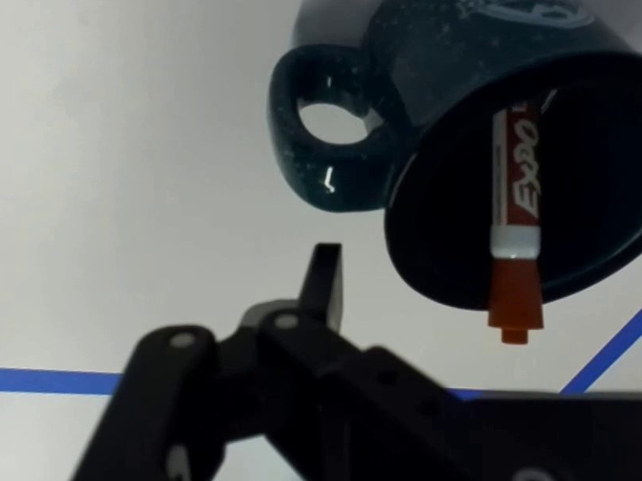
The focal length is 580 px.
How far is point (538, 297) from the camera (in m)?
0.196
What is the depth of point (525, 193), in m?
0.197
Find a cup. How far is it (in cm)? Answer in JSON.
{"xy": [485, 39], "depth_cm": 16.7}
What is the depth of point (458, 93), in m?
0.156
